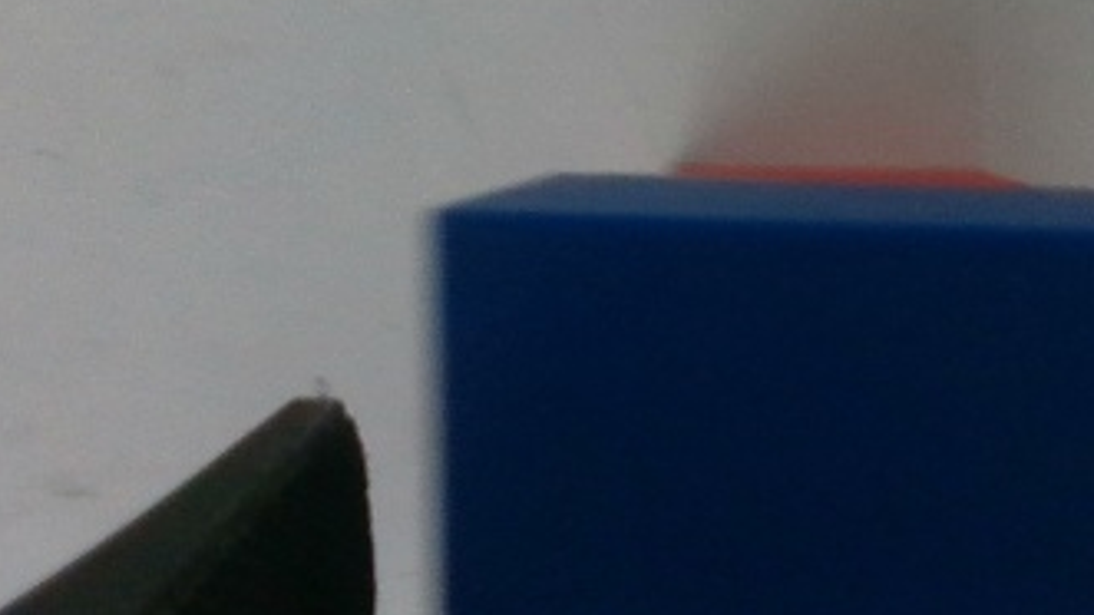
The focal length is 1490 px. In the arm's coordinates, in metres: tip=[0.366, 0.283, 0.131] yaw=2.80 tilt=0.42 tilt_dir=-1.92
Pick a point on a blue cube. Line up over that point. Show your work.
Blue cube: pixel (854, 448)
Where the gripper would land: (801, 542)
Error right in the picture ~ 0.005 m
Error up in the picture ~ 0.008 m
Picture right, in the arm's axes = (cos(yaw), sin(yaw)) = (cos(2.80), sin(2.80)) = (-0.942, 0.335)
Picture up, in the arm's axes = (-sin(yaw), cos(yaw)) = (-0.335, -0.942)
Move = error right * picture right + error up * picture up = 0.005 * (-0.942, 0.335) + 0.008 * (-0.335, -0.942) = (-0.007, -0.006) m
New position = tip + move = (0.366, 0.283) + (-0.007, -0.006) = (0.359, 0.277) m
Distance to move = sqrt((-0.007)**2 + (-0.006)**2) = 0.009 m
Lined up to begin with (within 0.02 m)? 0.009 < 0.02, so yes
